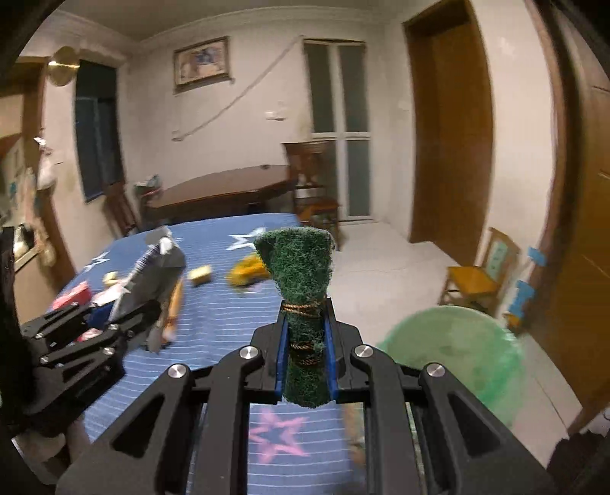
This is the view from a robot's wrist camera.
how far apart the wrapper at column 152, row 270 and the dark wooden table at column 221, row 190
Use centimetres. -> around 123 centimetres
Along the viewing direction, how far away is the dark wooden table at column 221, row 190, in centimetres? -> around 124 centimetres
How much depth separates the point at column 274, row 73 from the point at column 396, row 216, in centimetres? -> around 57 centimetres
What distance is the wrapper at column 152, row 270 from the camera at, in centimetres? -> around 13 centimetres
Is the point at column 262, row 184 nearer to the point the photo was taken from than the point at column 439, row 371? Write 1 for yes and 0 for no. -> 0
